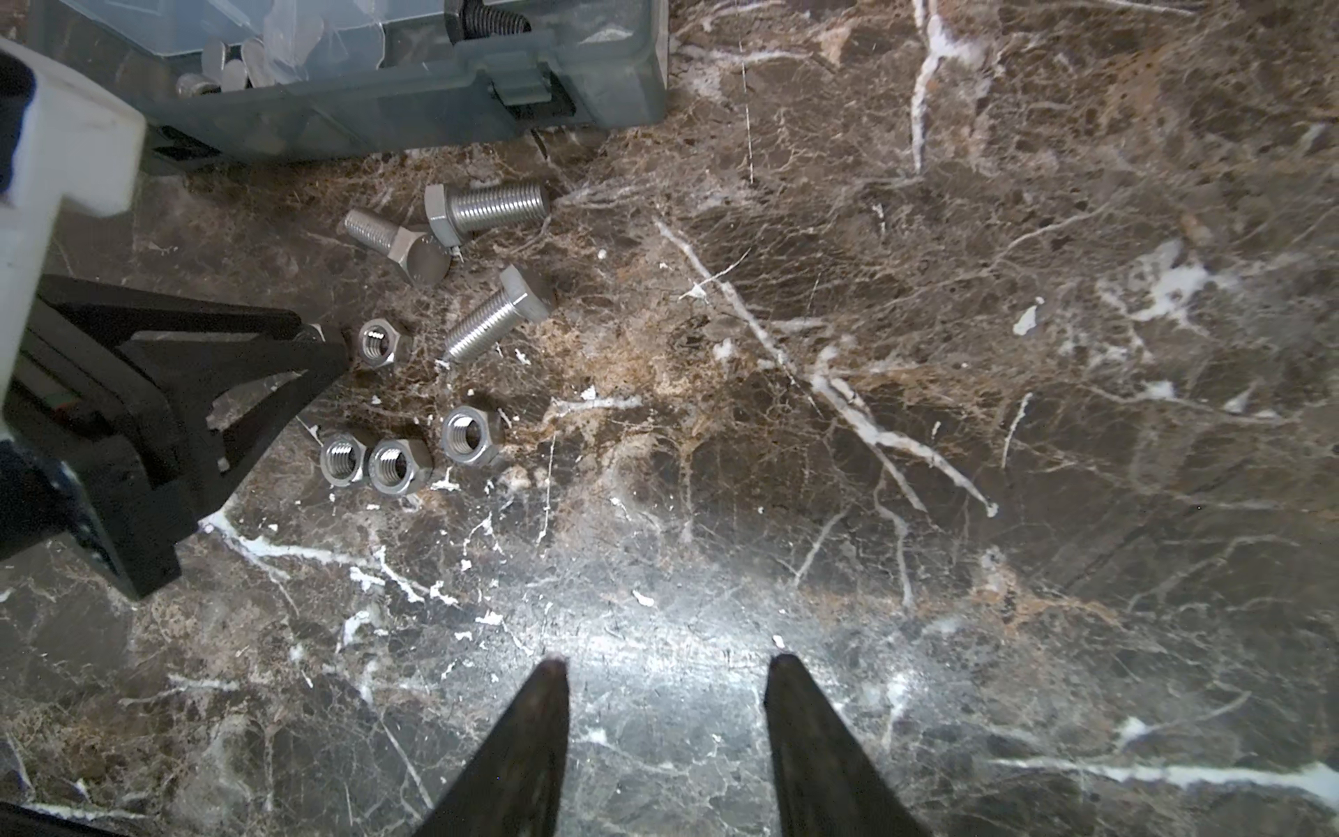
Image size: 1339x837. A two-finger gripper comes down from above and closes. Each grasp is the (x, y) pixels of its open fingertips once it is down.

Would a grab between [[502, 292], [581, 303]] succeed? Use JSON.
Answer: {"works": true}

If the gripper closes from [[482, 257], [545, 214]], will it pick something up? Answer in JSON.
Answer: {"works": false, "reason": "misses"}

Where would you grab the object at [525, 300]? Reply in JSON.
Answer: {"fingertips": [[509, 321], [574, 280]]}

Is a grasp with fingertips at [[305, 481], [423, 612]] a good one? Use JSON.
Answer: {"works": false, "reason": "misses"}

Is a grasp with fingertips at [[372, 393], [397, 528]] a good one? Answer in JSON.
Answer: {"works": true}

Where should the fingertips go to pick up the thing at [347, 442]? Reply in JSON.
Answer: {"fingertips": [[379, 511], [391, 412]]}

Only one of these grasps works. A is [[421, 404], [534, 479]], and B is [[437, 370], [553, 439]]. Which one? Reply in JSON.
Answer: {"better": "A", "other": "slips"}

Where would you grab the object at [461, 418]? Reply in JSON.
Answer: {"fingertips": [[478, 492], [478, 382]]}

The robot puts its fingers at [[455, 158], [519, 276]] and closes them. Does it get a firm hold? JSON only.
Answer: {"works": false, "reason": "blocked"}

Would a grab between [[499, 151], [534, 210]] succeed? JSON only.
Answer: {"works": false, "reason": "finger_hits_object"}

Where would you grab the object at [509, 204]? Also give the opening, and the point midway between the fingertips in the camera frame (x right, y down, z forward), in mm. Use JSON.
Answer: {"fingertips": [[399, 223], [490, 289]], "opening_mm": 58, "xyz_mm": [-104, -70, 220]}

